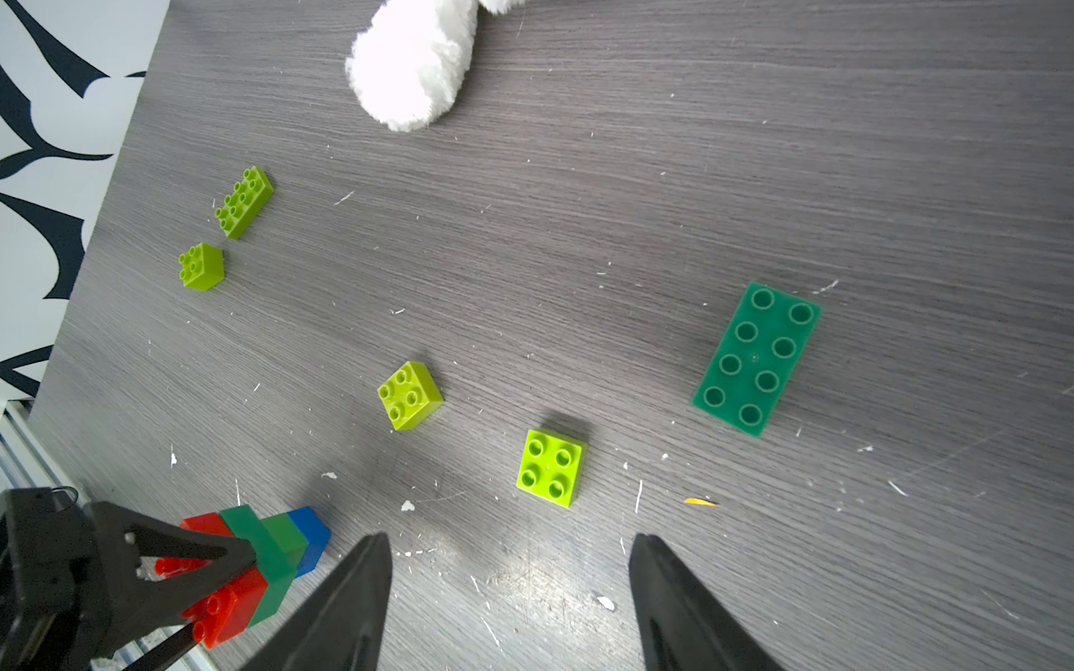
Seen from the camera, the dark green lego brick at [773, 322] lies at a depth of 17.7 cm.
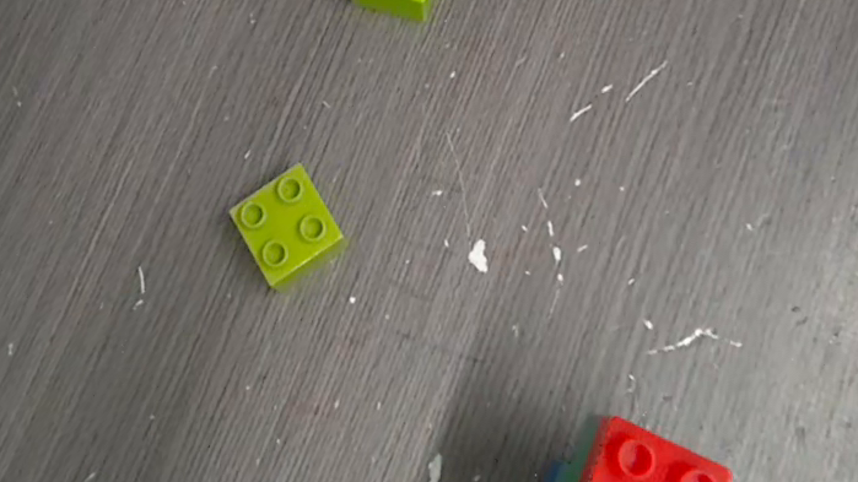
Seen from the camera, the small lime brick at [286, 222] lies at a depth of 30.1 cm.
